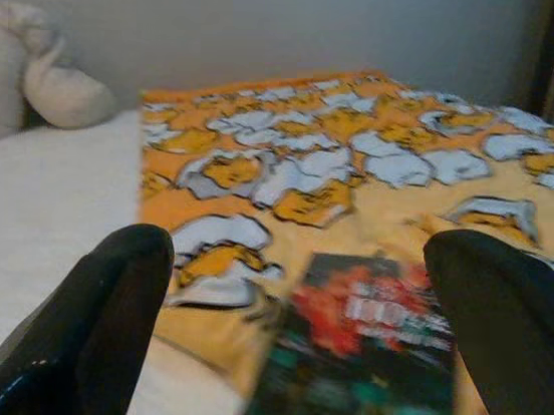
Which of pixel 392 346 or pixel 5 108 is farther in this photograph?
pixel 5 108

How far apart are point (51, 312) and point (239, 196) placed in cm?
53.1

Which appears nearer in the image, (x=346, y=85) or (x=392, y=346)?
(x=392, y=346)

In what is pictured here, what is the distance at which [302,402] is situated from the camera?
28.7 centimetres

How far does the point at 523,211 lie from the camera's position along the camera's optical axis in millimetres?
496

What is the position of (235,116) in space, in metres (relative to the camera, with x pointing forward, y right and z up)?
(0.972, -0.100, 0.216)

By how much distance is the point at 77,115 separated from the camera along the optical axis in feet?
3.24

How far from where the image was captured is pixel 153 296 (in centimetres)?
9.0

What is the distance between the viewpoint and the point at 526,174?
58.1 cm

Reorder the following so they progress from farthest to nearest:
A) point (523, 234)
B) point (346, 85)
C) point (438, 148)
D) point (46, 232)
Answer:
point (346, 85) → point (438, 148) → point (46, 232) → point (523, 234)

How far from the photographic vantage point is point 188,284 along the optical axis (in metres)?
0.42

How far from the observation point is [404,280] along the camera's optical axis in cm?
36.2

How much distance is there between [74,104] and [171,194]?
0.54 m

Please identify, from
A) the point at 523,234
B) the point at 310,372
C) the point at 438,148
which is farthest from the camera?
the point at 438,148

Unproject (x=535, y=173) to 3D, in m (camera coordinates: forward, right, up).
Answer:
(0.582, 0.366, 0.048)

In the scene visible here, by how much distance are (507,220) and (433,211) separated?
0.08m

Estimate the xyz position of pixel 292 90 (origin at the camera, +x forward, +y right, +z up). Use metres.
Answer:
(1.155, 0.044, 0.331)

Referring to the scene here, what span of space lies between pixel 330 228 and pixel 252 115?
0.56m

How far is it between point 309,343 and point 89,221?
39.9 centimetres

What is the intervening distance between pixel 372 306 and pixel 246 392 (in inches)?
4.88

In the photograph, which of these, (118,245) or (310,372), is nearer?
(118,245)

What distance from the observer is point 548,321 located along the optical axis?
0.06 metres

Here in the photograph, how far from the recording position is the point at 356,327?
329 mm
